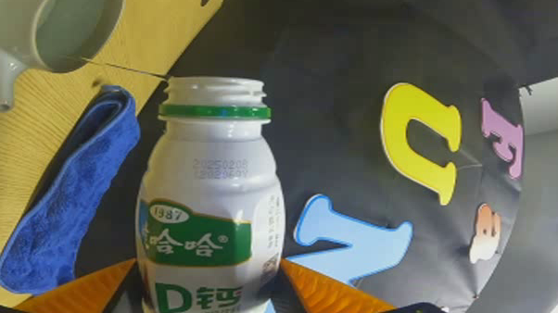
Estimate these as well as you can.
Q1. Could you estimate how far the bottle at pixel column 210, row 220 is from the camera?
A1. about 9.2 cm

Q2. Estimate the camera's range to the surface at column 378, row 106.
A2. about 62.3 cm

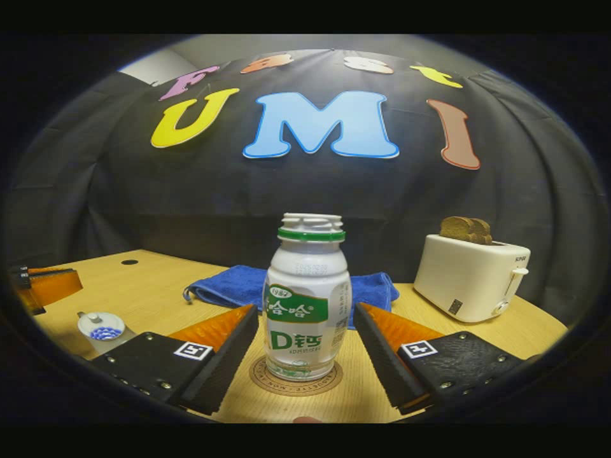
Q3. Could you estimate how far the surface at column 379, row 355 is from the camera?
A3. about 7.6 cm

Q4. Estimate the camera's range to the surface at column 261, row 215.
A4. about 46.6 cm

